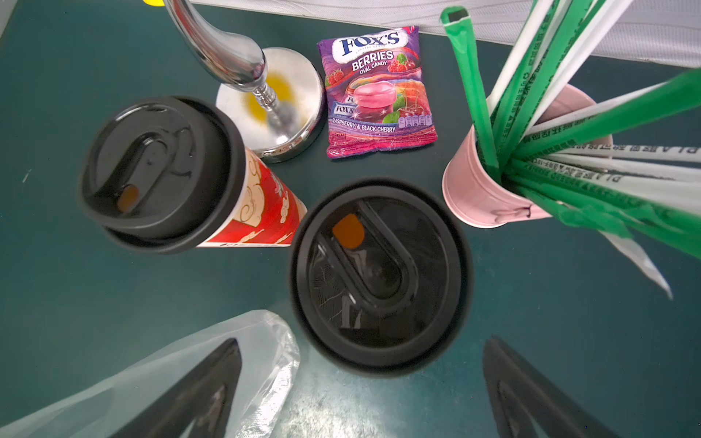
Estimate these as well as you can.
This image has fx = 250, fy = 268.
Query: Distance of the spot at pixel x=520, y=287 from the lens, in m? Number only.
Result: 0.271
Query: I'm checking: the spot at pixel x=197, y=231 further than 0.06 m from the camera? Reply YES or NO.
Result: YES
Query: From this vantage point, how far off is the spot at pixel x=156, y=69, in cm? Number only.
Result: 37.4
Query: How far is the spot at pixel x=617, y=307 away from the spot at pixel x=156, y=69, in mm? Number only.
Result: 663
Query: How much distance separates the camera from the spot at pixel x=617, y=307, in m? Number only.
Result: 0.259
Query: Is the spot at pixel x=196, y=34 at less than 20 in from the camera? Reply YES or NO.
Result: YES
